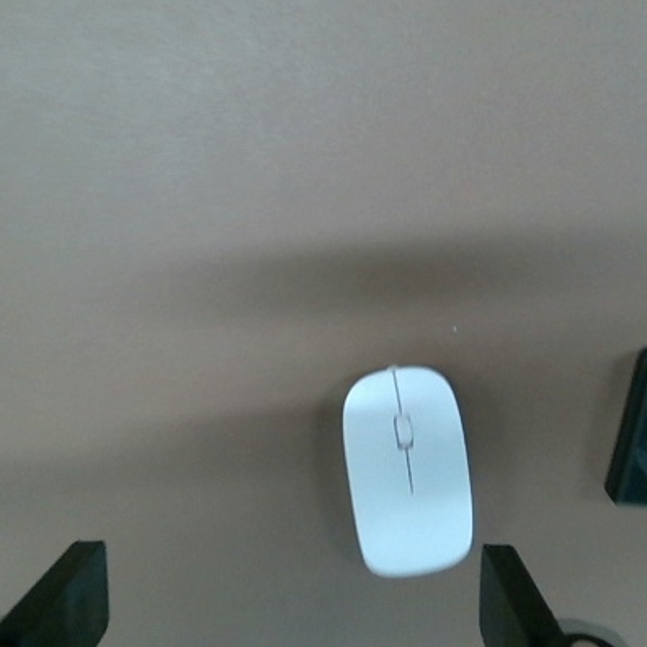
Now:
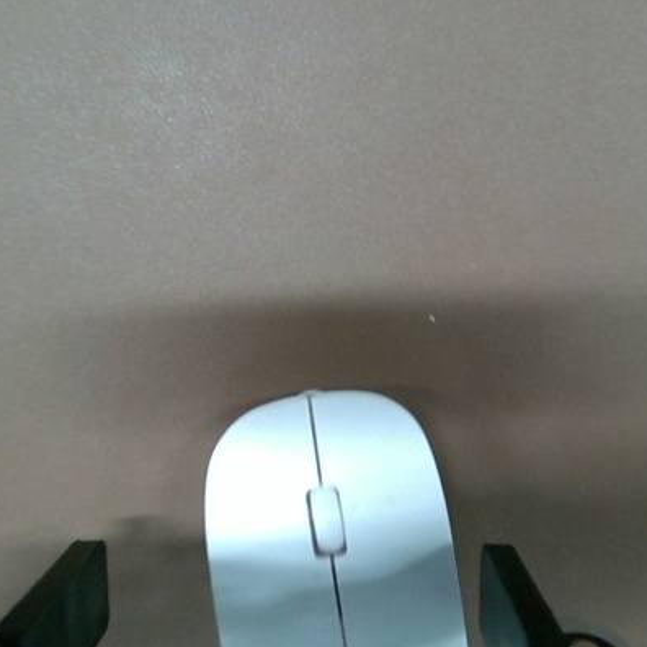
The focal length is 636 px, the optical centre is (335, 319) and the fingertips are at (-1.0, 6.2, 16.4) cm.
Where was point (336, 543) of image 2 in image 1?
[408, 440]
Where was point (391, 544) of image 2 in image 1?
[432, 439]
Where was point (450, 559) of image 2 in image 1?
[463, 451]
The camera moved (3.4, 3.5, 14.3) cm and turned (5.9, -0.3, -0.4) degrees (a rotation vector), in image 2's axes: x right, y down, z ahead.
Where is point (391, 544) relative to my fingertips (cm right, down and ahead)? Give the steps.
Match in image 1: (432, 439)
Lens distortion: small
Corrected for the turn = (432, 439) rotated by (-5.9, 0.3, 0.4) degrees = (437, 509)
Disparity in x = 437 − 391 = 46 px
Pixels from centre = 437 − 335 = 102 px
Depth = (focal length × move right − pixels from centre × move ahead) ÷ disparity = (636 × 3.4 − 102 × 14.3) ÷ 46 = (2162.4 − 1458.6) ÷ 46 = 703.8 ÷ 46 = 15.3 cm
Right of the camera = (x − centre x) × depth ÷ focal length = (391 − 335) × 15.3 ÷ 636 = 1.3 cm
Down from the camera = (y − centre y) × depth ÷ focal length = (544 − 319) × 15.3 ÷ 636 = 5.4 cm
From the fingertips = (right, down, depth) − fingertips = (1.3, 5.4, 15.3) − (-1.0, 6.2, 16.4) = (2.3, -0.8, -1.1) cm
Between the fingers? maybe
